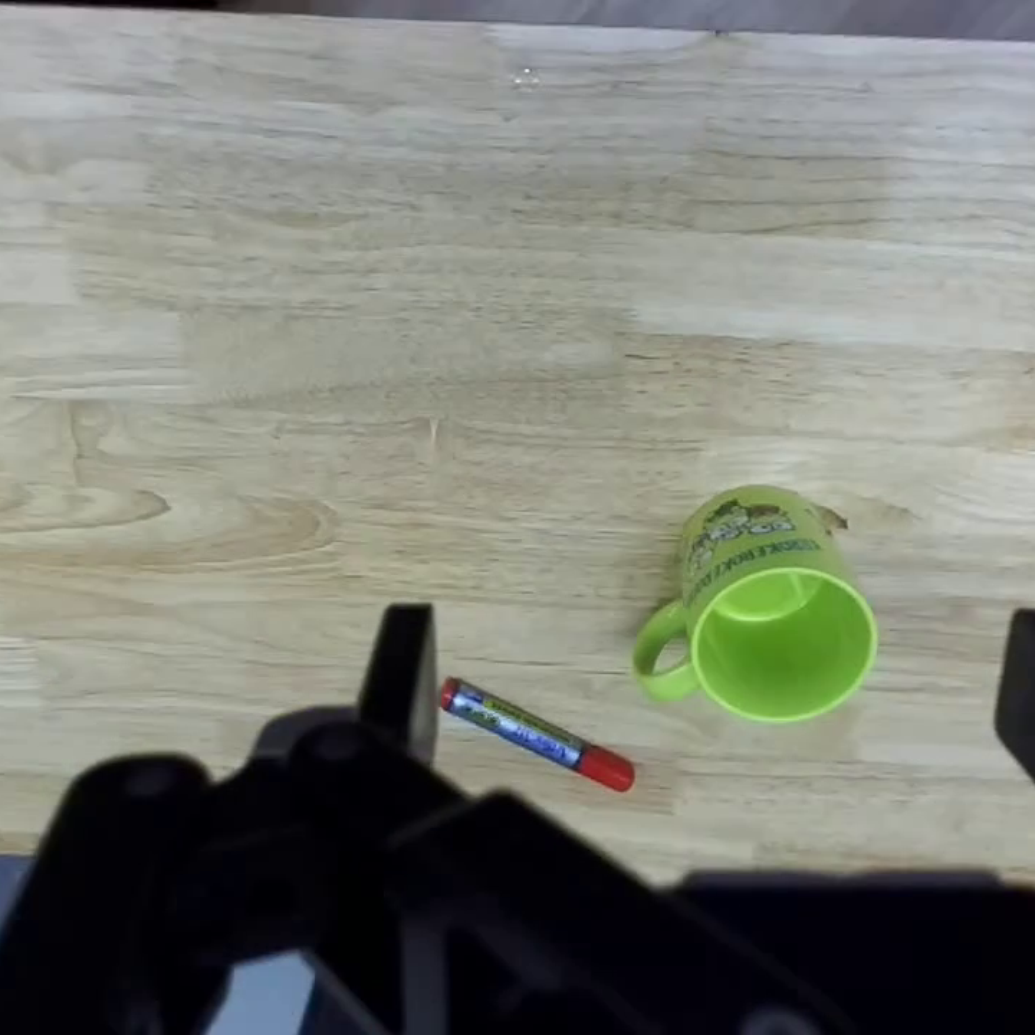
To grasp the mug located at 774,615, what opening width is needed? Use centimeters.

9.2

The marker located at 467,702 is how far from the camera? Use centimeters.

62.1

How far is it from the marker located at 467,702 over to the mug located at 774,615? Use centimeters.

18.4

